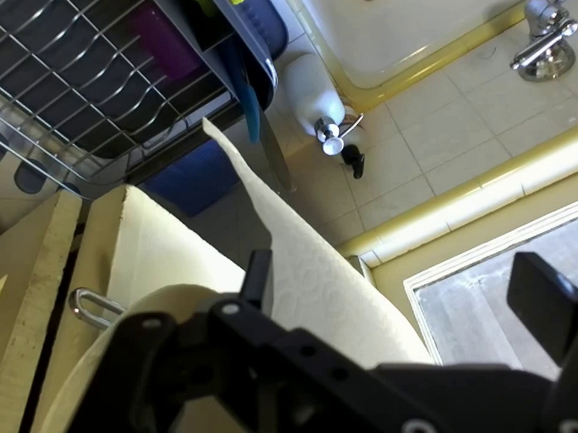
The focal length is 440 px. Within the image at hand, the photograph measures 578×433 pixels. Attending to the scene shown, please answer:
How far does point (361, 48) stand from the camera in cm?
72.2

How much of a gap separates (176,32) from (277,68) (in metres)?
0.20

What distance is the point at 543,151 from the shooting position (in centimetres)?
54.7

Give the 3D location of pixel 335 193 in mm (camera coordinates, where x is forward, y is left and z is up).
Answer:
(695, -74, 37)

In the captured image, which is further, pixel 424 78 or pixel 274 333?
pixel 424 78

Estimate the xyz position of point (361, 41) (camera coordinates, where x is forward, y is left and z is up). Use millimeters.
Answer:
(713, -118, 284)

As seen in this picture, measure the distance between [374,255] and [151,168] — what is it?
360 mm

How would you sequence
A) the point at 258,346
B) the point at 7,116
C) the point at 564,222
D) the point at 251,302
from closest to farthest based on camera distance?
the point at 258,346 → the point at 251,302 → the point at 564,222 → the point at 7,116

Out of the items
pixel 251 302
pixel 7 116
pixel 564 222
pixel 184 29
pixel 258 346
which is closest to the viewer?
pixel 258 346

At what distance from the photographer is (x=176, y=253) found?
0.40m

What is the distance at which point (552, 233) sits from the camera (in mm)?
586

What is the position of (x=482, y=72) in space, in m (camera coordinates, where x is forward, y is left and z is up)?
(0.674, -0.300, 0.223)

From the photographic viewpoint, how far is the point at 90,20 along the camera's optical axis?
565 millimetres

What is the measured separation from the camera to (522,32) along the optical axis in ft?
2.21

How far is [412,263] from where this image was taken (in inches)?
24.61

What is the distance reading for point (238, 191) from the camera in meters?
0.84

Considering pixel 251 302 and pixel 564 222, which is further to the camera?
pixel 564 222

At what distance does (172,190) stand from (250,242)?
19.8 cm

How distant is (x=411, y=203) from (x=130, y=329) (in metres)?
0.54

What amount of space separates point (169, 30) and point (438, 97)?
0.41m

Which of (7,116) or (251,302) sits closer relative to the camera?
(251,302)

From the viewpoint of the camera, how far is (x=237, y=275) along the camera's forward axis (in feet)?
1.58

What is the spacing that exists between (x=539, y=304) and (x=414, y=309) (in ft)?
1.54
